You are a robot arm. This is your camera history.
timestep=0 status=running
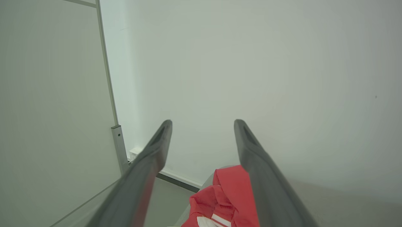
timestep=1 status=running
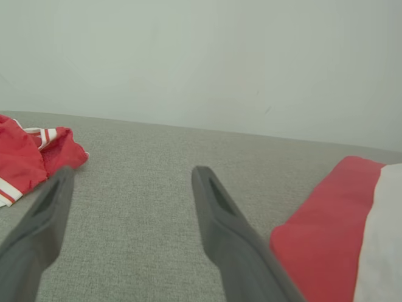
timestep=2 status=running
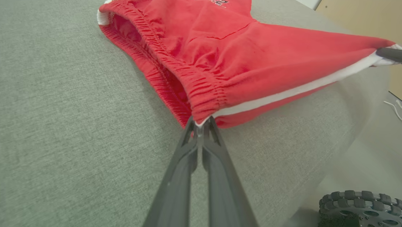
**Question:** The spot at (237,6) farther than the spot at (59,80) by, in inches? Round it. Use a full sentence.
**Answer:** The spot at (237,6) is farther from the camera than the spot at (59,80) by 6 inches.

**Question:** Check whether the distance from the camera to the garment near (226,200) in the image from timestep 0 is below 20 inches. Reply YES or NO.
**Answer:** YES

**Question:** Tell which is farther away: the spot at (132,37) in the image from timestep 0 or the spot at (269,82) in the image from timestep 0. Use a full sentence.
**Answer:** Of the spot at (132,37) in the image from timestep 0 and the spot at (269,82) in the image from timestep 0, the more distant from the viewpoint is the spot at (132,37) in the image from timestep 0.

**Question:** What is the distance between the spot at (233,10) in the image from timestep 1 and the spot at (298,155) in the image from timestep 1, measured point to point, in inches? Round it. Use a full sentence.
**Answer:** A straight line from the spot at (233,10) in the image from timestep 1 to the spot at (298,155) in the image from timestep 1 would be 12 inches long.

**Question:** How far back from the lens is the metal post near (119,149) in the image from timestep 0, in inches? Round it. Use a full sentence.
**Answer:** The distance from the camera to the metal post near (119,149) in the image from timestep 0 is 32 inches.

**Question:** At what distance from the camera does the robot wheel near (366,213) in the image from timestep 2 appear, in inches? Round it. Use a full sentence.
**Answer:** The z-distance from the camera to the robot wheel near (366,213) in the image from timestep 2 is 15 inches.

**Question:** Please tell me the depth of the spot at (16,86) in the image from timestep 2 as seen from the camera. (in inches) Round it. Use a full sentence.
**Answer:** The estimated depth of the spot at (16,86) in the image from timestep 2 from the camera is 6 inches.

